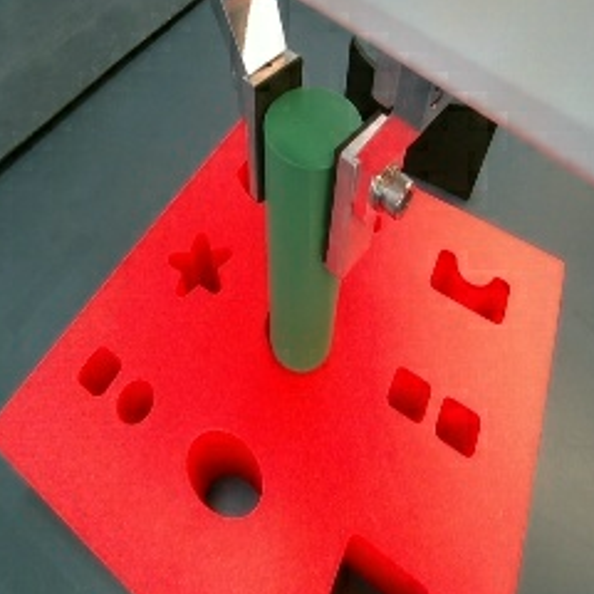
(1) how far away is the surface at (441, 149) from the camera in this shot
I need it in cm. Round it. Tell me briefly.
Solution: Approximately 31 cm.
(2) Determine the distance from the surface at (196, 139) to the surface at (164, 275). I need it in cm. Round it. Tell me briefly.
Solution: Approximately 17 cm.
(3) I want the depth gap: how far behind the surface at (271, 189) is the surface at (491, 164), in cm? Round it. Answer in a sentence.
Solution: It's 22 cm farther away.
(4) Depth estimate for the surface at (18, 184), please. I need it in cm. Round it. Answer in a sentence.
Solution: The camera is 32 cm from the surface at (18, 184).
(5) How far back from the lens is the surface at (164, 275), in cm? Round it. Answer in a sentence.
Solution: The camera is 22 cm from the surface at (164, 275).
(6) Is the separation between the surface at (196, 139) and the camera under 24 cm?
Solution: No
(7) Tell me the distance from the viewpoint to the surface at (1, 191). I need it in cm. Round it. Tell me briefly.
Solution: Roughly 32 cm from the viewpoint.
